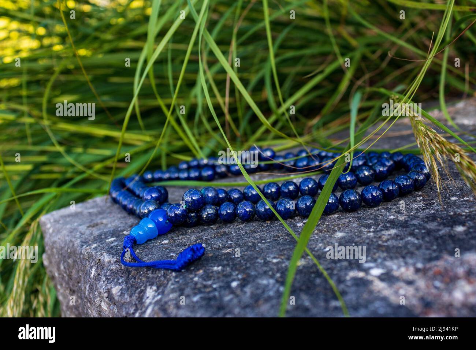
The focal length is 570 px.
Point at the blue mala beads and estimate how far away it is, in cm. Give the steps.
Position in the image: (252, 198)
Endpoints: (128, 212), (425, 167)
Apparent span = sqrt((425 - 128)^2 + (212 - 167)^2) = 300 px
True span ≈ 12.9 cm
Depth = focal length * true span / apparent span = 570 * 12.9 / 300 = 24.5 cm
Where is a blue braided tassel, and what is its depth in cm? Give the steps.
Position in the image: (163, 264)
Endpoints: (120, 256), (201, 256)
Apparent span = 201 - 120 = 81 px
True span ≈ 2.8 cm
Depth = focal length * true span / apparent span = 570 * 2.8 / 81 = 19.7 cm
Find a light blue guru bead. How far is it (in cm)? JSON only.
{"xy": [144, 231], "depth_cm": 22.6}
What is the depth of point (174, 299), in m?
0.188
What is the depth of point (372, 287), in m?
0.175
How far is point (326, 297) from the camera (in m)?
0.175
